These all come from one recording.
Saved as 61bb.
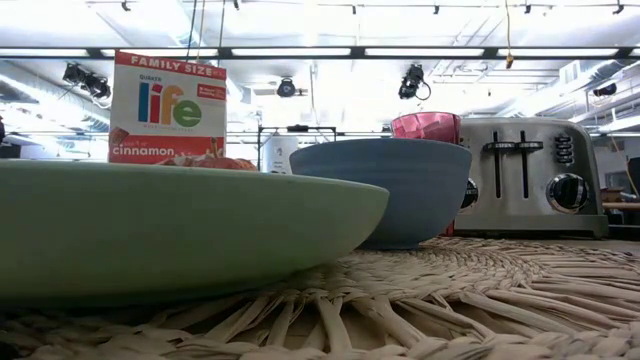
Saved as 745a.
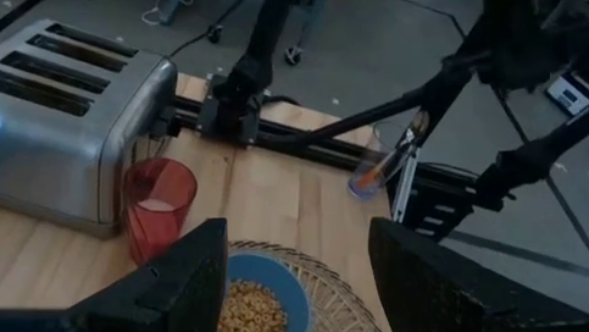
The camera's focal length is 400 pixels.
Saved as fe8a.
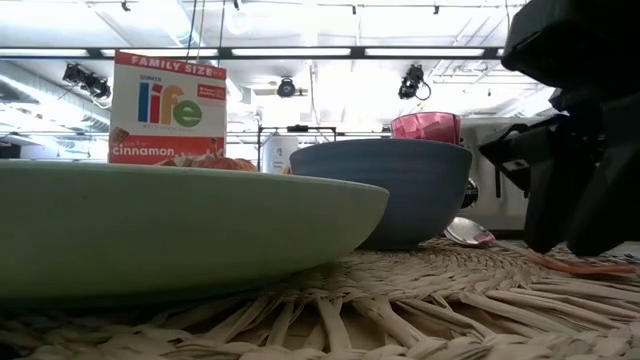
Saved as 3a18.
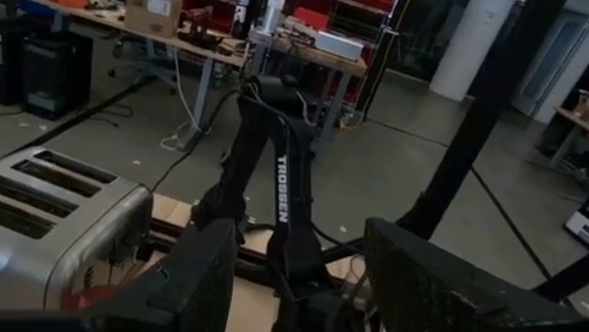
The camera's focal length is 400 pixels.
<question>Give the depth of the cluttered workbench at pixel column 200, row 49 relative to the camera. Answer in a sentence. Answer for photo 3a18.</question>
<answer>I'd estimate 2.64 m.</answer>
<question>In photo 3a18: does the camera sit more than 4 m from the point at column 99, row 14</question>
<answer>No</answer>
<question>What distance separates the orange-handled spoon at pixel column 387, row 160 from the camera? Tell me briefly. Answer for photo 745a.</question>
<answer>0.79 m, roughly.</answer>
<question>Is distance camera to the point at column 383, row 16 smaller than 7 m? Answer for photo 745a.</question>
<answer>Yes</answer>
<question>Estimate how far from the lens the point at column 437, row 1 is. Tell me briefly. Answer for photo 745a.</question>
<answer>5.21 m or so.</answer>
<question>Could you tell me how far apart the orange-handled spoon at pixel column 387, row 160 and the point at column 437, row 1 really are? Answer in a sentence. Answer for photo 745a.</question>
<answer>That's roughly 5.17 m.</answer>
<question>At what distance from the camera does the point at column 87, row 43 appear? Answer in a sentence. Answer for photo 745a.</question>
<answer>Its depth is about 0.60 m.</answer>
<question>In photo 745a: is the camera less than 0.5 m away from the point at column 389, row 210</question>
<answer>No</answer>
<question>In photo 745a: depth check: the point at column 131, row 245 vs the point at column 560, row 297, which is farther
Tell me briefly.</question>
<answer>Probably the point at column 560, row 297.</answer>
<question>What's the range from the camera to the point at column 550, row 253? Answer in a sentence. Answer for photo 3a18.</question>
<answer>Its depth is about 3.47 m.</answer>
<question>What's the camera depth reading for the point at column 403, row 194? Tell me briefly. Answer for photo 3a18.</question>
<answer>Depth: 3.56 m.</answer>
